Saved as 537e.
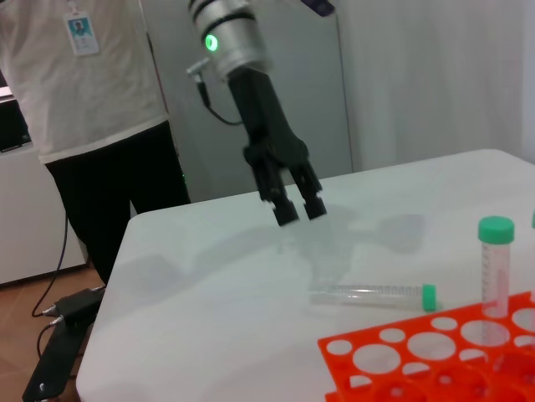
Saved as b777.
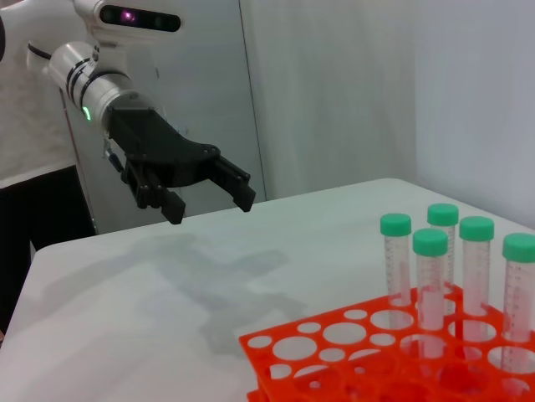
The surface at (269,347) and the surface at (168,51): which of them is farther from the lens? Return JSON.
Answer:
{"result": "surface at (168,51)"}
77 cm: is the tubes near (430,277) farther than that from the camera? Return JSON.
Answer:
{"result": false}
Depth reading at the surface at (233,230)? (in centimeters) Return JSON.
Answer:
{"result_cm": 74.6}
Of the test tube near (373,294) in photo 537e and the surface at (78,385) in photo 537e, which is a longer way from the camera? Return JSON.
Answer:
{"result": "test tube near (373,294) in photo 537e"}
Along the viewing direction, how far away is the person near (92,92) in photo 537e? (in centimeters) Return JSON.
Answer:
{"result_cm": 121.0}
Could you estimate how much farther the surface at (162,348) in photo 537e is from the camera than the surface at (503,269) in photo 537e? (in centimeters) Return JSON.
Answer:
{"result_cm": 12.2}
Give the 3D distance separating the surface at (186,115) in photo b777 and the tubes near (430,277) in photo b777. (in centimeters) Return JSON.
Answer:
{"result_cm": 175.9}
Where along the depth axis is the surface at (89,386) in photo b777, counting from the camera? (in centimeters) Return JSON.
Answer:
{"result_cm": 42.0}
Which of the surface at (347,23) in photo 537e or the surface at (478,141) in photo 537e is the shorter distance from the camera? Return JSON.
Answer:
{"result": "surface at (478,141) in photo 537e"}
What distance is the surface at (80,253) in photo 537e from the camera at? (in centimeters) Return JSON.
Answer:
{"result_cm": 216.7}
